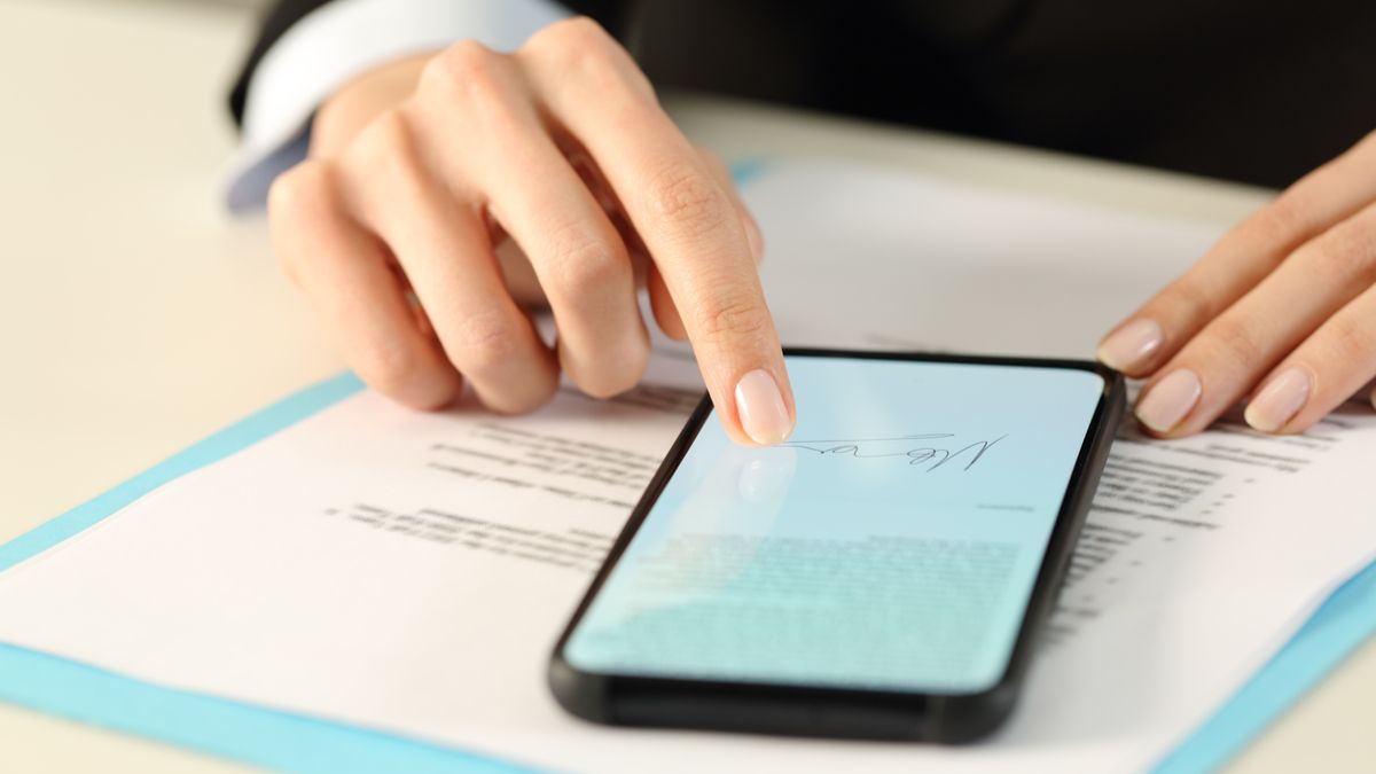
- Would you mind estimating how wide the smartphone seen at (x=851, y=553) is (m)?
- roughly 0.075 m
